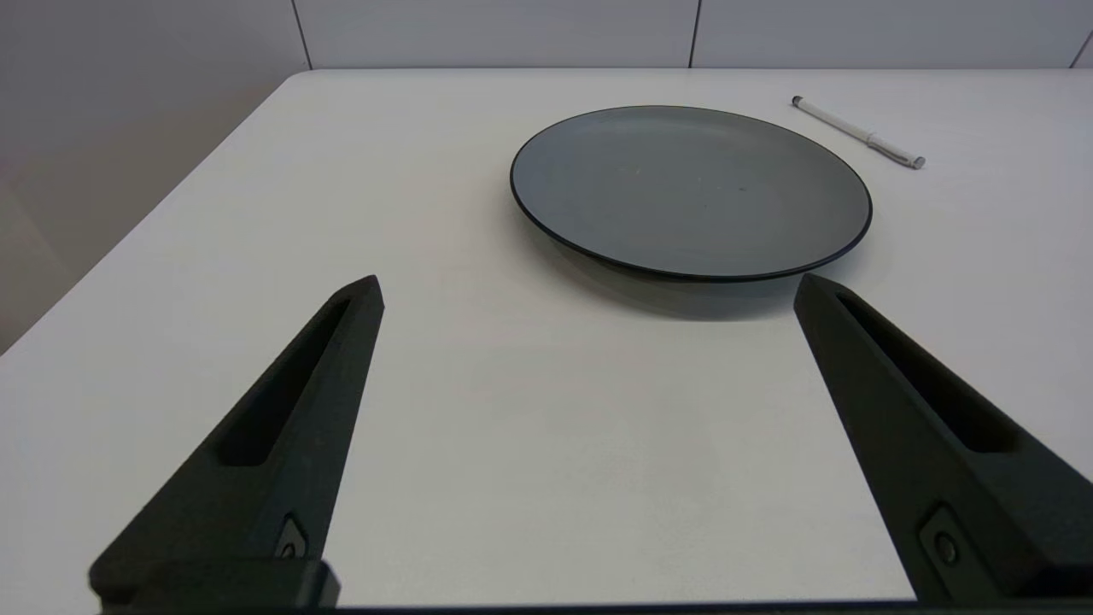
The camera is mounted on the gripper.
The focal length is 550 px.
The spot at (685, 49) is 2.0 centimeters above the work surface.
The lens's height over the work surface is 19.4 centimeters.
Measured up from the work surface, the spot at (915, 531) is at 11.5 centimeters.
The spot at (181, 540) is 13.4 centimeters above the work surface.
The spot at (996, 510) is 13.1 centimeters above the work surface.
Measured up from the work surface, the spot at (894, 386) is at 12.7 centimeters.
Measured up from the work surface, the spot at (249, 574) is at 13.5 centimeters.
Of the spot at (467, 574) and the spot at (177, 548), the spot at (467, 574) is lower.
